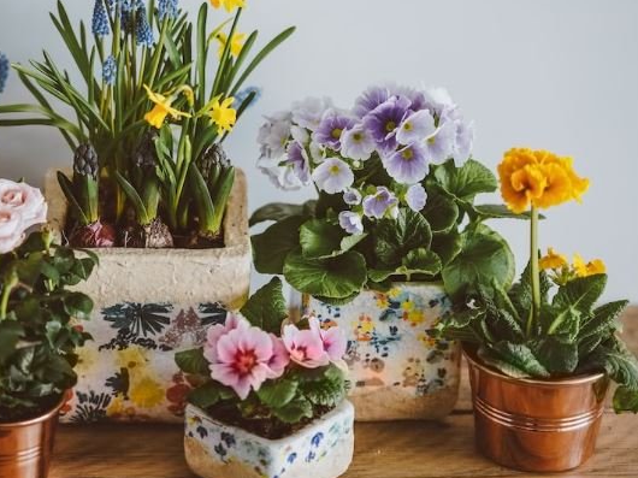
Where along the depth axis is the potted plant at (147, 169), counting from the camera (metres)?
1.32
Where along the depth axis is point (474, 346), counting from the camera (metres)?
1.30
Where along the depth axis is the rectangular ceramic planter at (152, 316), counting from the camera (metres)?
1.30
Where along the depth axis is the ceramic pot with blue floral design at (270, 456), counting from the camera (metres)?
1.22
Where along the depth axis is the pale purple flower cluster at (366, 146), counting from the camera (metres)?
1.27
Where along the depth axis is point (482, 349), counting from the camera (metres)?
1.29
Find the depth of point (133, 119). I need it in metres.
1.33
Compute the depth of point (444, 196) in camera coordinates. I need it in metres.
1.33
